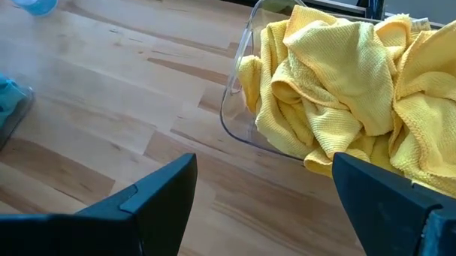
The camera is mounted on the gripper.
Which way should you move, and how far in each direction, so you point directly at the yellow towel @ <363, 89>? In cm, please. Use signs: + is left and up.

[-9.3, +0.7]

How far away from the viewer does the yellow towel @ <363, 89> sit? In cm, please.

21.2

